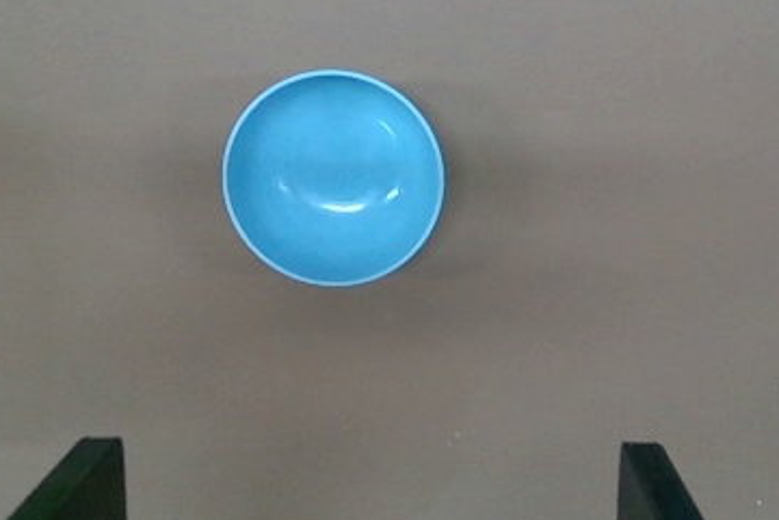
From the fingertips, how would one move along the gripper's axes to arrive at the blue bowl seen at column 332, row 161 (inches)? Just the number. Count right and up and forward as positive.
[-2.1, +0.7, +15.2]
